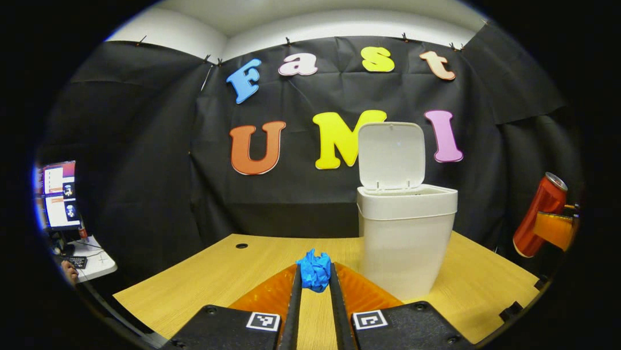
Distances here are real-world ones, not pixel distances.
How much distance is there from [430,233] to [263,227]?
2.289ft

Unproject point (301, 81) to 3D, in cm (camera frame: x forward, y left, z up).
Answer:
(79.4, 4.6, 51.9)

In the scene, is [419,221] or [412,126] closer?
[419,221]

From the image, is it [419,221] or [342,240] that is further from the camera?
[342,240]

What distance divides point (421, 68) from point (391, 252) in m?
1.014

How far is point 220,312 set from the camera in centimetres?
5.6

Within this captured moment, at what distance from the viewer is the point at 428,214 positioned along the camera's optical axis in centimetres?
23.9

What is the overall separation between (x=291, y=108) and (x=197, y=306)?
88.1 centimetres

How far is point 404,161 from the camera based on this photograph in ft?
1.352

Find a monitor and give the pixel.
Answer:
(59, 195)

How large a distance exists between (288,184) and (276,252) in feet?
1.085

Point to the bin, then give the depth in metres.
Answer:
(406, 239), 0.251 metres

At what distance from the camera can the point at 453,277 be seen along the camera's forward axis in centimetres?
28.7

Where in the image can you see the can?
(544,198)

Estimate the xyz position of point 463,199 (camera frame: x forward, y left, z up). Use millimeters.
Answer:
(633, -717, -112)

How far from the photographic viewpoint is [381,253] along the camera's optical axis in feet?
0.867

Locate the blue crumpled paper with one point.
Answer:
[315,269]

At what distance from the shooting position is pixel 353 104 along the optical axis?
0.764 metres

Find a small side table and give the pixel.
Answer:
(94, 260)

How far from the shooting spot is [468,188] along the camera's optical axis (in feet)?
2.064

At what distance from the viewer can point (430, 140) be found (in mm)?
666
